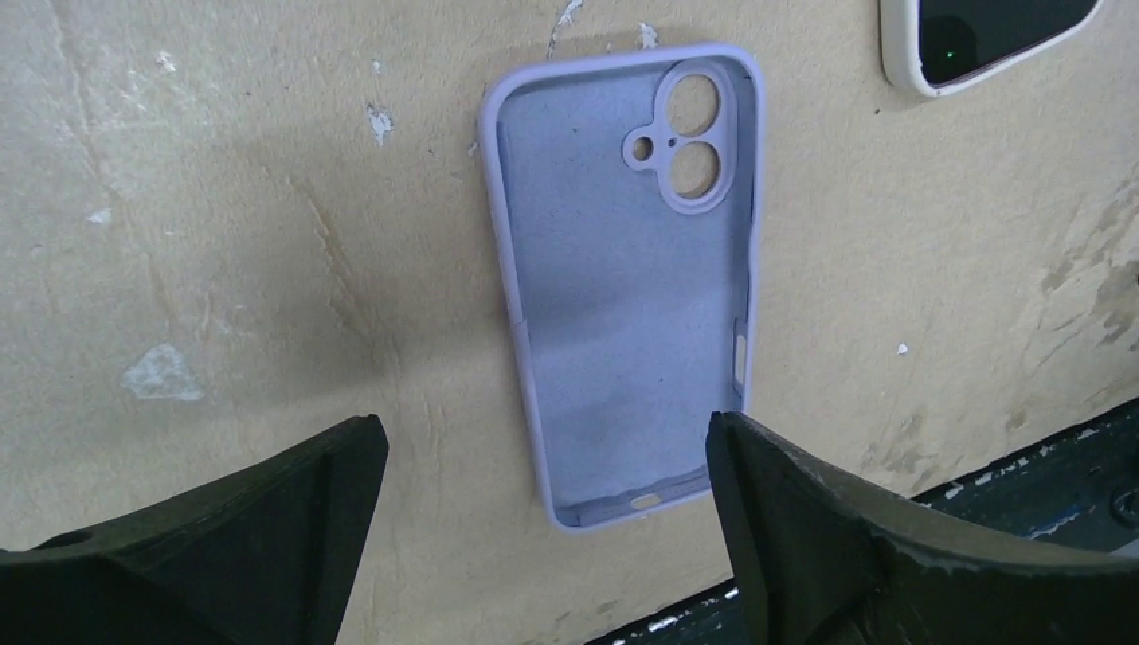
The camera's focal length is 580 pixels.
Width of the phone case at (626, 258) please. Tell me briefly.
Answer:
In reality, the phone case at (626, 258) is 3.1 in wide.
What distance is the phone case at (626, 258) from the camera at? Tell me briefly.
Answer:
Relative to the camera, the phone case at (626, 258) sits at a depth of 6.8 in.
